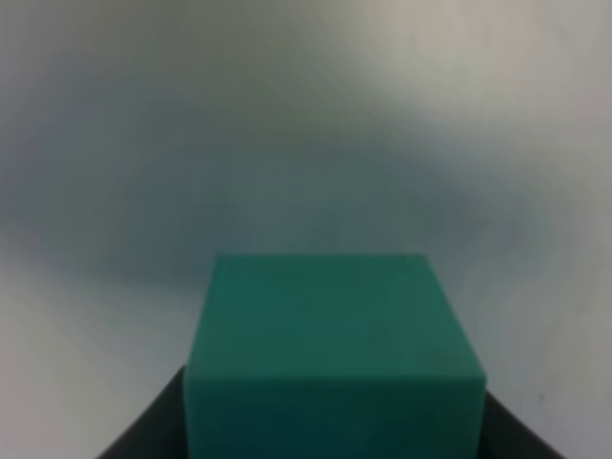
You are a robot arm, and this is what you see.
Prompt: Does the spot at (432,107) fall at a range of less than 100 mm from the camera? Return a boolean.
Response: false

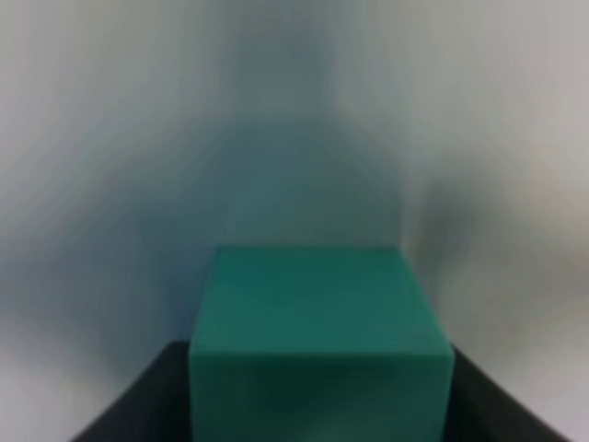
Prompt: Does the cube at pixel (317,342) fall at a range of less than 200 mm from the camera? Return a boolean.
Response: true

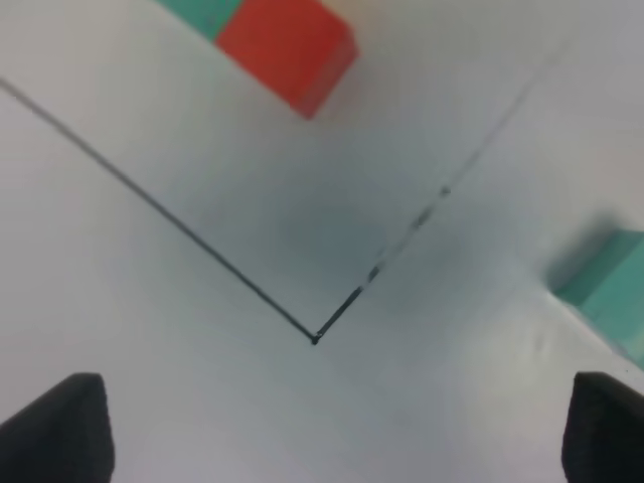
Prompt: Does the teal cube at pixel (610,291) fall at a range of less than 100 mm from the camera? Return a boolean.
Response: false

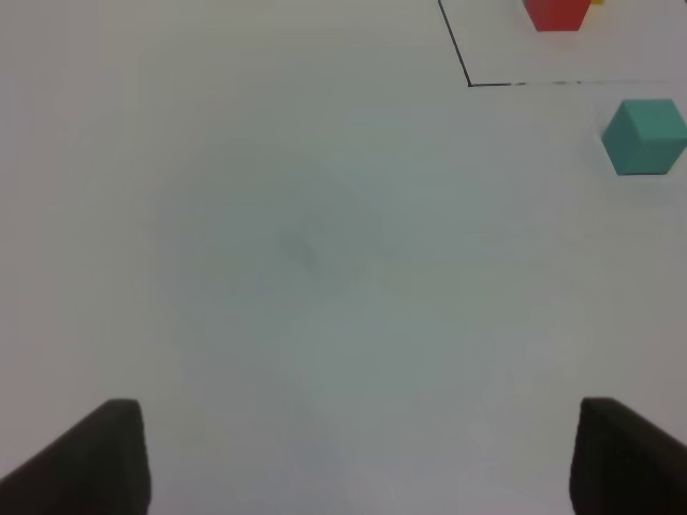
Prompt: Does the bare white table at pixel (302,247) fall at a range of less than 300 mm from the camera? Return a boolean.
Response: false

